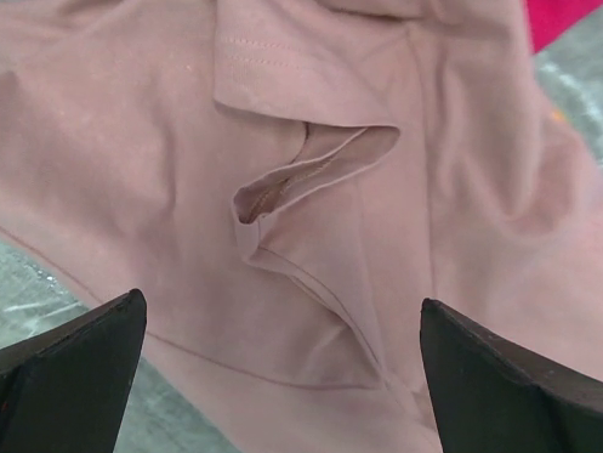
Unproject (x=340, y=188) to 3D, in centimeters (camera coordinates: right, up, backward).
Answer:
(1.9, 1.8, -23.0)

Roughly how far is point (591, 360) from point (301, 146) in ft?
0.713

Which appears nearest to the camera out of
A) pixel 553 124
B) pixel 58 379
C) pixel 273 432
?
pixel 58 379

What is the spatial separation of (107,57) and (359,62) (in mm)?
104

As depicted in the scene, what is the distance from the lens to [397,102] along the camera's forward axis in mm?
221

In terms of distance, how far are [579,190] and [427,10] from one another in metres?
0.112

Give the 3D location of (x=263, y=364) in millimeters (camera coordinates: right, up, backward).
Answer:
(-19, -71, -239)

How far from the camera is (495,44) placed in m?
0.195

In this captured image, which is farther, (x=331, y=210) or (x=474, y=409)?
(x=331, y=210)

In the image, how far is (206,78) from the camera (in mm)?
211

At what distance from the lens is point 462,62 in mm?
208

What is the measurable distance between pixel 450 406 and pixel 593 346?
0.703ft

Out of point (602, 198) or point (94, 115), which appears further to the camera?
point (602, 198)

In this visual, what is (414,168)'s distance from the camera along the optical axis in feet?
0.775

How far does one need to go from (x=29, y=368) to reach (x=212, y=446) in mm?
179

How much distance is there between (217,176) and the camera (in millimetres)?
219

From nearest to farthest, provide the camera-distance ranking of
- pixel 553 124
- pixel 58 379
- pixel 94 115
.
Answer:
1. pixel 58 379
2. pixel 94 115
3. pixel 553 124

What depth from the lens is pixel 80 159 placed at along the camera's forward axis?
20.2 cm

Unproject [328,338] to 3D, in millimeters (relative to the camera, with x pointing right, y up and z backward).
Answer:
(14, -58, -243)

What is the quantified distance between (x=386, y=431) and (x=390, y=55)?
0.196m

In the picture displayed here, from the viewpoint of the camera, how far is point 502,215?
0.763 feet

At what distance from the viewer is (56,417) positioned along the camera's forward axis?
0.095m

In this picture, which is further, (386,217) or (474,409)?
(386,217)
